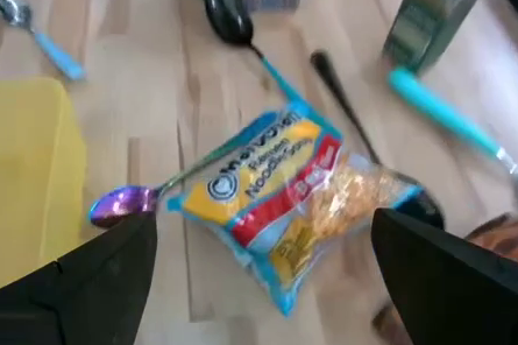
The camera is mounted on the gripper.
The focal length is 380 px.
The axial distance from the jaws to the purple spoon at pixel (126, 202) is 0.158 m.
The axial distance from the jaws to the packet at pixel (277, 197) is 0.129 m.
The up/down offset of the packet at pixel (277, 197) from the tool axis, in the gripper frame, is 0.049 m down.
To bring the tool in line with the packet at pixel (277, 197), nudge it right.
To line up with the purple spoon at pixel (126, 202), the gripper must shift left.
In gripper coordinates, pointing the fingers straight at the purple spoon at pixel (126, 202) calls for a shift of 0.094 m left and 0.067 m down.
